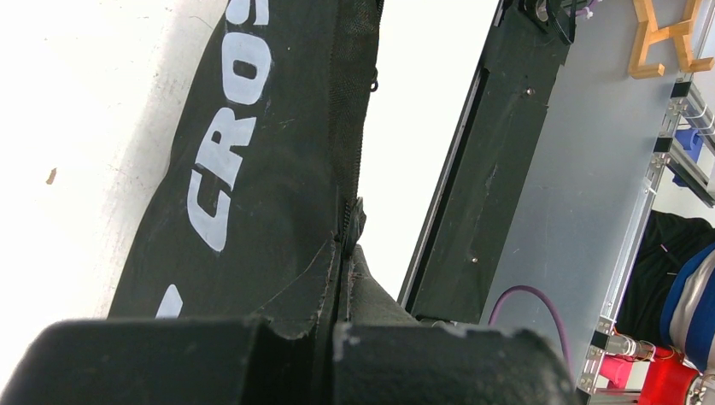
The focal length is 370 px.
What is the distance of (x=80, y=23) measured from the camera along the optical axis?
251 millimetres

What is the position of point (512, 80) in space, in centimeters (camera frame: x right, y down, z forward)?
(20.7, -16.2, 49.1)

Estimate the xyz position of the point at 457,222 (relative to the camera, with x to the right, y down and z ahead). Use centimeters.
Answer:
(12.9, 2.6, 47.6)

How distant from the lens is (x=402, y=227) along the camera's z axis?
429mm

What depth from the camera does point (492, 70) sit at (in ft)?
1.539

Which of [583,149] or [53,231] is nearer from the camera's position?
[53,231]

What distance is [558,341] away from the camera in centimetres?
66.2

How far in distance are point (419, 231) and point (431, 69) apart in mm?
187

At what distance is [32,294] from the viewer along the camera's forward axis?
25.8 cm

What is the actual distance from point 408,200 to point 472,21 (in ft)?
0.740

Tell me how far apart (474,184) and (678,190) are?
2.737ft

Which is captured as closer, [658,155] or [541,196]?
[541,196]

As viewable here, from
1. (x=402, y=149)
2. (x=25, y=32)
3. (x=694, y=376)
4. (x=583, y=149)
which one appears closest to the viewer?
(x=25, y=32)

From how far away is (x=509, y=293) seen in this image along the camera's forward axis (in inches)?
21.95

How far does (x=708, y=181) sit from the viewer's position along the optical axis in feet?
2.845

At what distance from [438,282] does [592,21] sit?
1.537 ft

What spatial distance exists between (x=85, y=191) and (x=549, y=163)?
22.66 inches

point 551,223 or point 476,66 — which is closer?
point 476,66

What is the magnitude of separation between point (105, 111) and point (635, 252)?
0.949 meters

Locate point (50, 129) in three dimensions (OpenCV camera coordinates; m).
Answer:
(-0.210, -0.050, 0.251)

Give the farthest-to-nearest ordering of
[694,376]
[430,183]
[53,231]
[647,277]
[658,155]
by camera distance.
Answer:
1. [647,277]
2. [694,376]
3. [658,155]
4. [430,183]
5. [53,231]

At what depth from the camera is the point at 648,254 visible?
3.159 feet

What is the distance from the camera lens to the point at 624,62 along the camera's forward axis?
637 mm
